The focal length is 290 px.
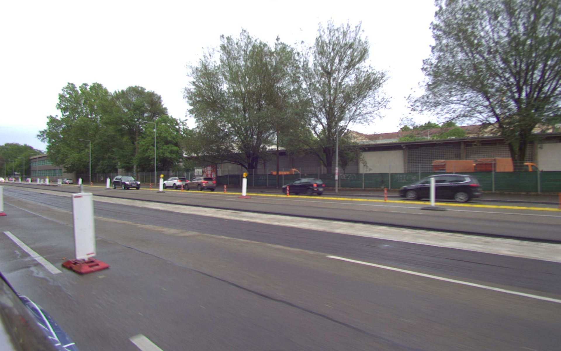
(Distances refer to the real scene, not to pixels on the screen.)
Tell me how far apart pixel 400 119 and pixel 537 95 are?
849 centimetres

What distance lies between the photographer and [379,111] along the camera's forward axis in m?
27.1

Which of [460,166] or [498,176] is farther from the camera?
[460,166]

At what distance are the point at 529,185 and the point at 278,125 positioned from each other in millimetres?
20115

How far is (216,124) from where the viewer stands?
106 feet

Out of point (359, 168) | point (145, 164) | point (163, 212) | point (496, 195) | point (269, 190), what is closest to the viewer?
point (163, 212)

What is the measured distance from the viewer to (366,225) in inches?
355

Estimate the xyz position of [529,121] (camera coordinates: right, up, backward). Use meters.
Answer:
(14.71, 2.97, -16.91)

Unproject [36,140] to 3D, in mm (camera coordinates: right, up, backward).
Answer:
(-60360, 8284, -73322)

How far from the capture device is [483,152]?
3048cm

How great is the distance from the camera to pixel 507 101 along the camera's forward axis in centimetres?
1908

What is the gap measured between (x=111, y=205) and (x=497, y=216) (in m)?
20.3

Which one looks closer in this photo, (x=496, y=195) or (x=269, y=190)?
(x=496, y=195)

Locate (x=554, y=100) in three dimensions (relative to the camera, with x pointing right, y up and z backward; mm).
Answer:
(18121, 4662, -18967)

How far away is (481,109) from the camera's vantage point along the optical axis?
21.8 meters

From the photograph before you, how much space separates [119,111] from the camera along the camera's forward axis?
59.9m

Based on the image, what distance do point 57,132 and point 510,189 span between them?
9685 cm

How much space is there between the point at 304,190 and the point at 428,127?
10919mm

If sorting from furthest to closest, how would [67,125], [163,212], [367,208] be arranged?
[67,125], [163,212], [367,208]

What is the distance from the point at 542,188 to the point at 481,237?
58.7 feet

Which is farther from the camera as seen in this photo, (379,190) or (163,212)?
(379,190)

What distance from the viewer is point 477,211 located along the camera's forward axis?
37.3 ft

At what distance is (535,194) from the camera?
1952 centimetres
